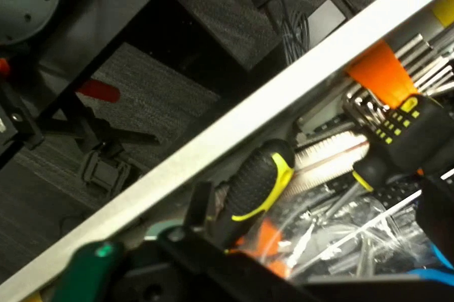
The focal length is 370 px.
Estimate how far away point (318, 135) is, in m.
0.265
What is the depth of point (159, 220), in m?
0.289
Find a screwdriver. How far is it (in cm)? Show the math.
Pixel: (258, 182)
Endpoints: (231, 177), (269, 207)
Span in pixels = √((269 - 231)² + (207 - 177)²) = 48 px
Real span ≈ 3.1 cm
Distance from the camera = focal length × real span / span in pixels = 370 × 3.1 / 48 = 23.9 cm
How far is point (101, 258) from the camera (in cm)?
9.7
